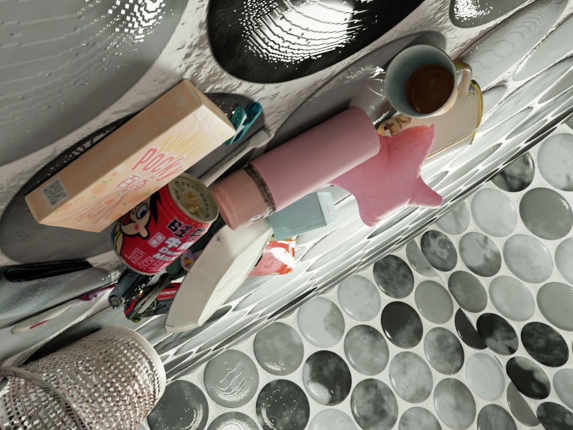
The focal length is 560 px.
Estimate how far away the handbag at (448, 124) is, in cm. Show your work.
Edges: (381, 134), (466, 63)
True size ≈ 16.1 cm
Apparent size = √((466 - 381)² + (134 - 63)²) = 111 px
Depth = focal length × true size / apparent size = 560 × 16.1 / 111 = 81.2 cm
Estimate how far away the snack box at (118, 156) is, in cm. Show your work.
Edges: (41, 224), (210, 100)
True size ≈ 17.0 cm
Apparent size = √((210 - 41)² + (224 - 100)²) = 210 px
Depth = focal length × true size / apparent size = 560 × 17.0 / 210 = 45.3 cm
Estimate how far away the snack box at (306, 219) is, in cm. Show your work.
Edges: (271, 227), (334, 204)
True size ≈ 9.9 cm
Apparent size = √((334 - 271)² + (227 - 204)²) = 67 px
Depth = focal length × true size / apparent size = 560 × 9.9 / 67 = 82.7 cm
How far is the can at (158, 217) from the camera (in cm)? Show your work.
Edges: (122, 261), (208, 188)
True size ≈ 11.2 cm
Apparent size = √((208 - 122)² + (261 - 188)²) = 113 px
Depth = focal length × true size / apparent size = 560 × 11.2 / 113 = 55.5 cm
